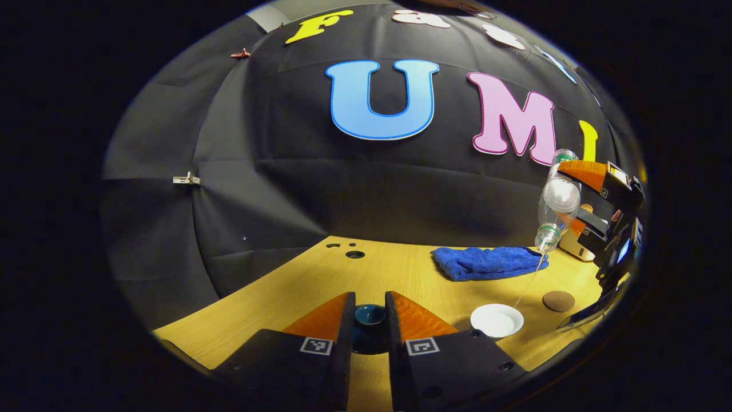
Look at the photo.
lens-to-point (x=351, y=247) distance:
57 centimetres
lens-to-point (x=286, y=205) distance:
58 centimetres
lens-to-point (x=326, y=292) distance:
30 centimetres
